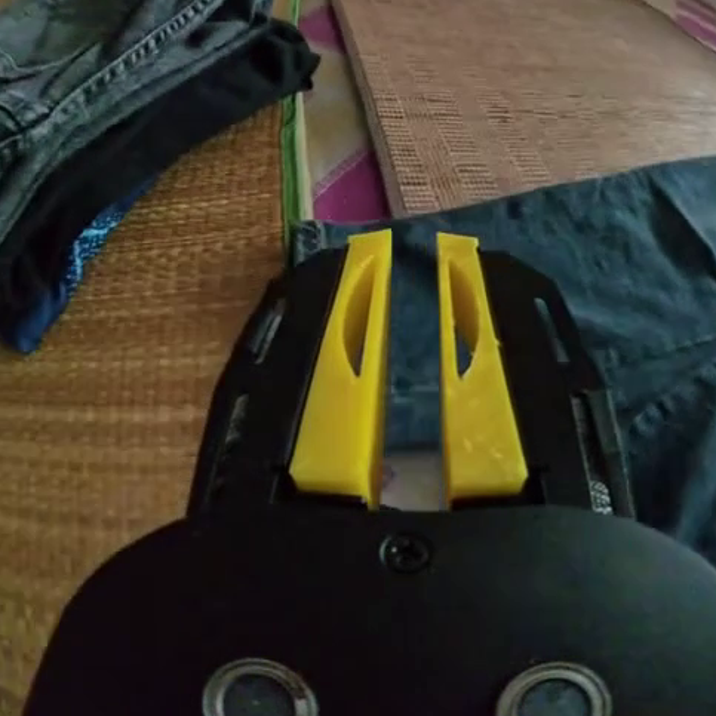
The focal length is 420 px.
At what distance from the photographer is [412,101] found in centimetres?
39.0

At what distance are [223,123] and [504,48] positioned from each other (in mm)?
445

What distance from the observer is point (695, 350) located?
11.15 inches

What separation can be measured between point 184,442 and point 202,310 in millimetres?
88

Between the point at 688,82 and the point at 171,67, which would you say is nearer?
the point at 171,67

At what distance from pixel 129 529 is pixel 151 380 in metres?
0.093

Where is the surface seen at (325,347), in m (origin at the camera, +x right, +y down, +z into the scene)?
(-0.007, -0.002, 0.090)

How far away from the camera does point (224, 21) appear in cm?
27.5

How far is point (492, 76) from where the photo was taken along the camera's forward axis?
430mm

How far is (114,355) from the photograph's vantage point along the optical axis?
0.867 feet

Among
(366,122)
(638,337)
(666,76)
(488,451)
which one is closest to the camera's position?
(488,451)

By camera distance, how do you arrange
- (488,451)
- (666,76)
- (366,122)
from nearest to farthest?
(488,451) → (366,122) → (666,76)

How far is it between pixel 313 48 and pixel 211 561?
1.874 ft

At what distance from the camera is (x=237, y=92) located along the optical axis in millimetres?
305

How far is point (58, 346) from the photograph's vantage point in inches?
10.38

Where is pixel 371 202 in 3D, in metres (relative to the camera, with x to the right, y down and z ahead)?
(0.010, -0.132, 0.344)

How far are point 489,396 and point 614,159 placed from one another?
45.5 centimetres

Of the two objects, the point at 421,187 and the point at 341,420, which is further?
the point at 421,187

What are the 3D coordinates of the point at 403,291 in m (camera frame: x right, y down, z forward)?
(0.032, -0.046, 0.289)

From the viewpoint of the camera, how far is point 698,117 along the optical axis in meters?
0.433

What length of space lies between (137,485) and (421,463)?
0.172 meters

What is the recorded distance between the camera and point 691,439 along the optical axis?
0.240 meters

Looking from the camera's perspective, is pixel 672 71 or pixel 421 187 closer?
pixel 421 187
